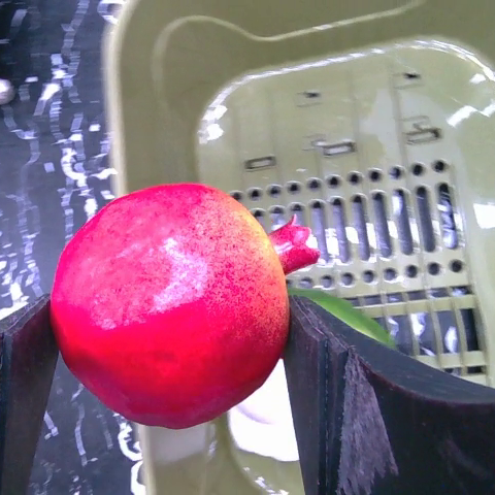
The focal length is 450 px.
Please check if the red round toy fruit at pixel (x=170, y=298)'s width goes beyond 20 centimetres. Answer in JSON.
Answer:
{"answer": false}
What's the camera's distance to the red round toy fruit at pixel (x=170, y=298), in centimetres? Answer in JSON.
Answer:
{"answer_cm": 10.9}
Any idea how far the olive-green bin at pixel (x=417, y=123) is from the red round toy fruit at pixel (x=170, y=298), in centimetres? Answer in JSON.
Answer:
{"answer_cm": 31.6}
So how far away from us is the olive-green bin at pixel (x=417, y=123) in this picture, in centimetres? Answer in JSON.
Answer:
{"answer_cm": 34.5}
